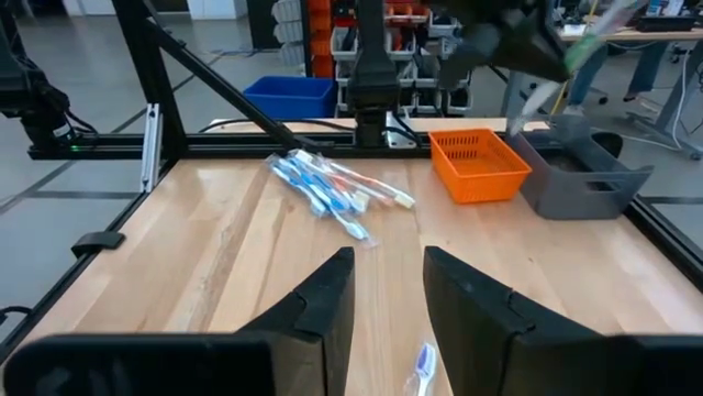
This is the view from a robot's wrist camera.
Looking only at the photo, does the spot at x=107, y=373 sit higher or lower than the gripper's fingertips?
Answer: lower
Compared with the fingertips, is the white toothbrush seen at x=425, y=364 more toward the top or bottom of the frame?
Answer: bottom
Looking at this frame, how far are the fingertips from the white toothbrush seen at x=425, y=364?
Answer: 26.1 cm
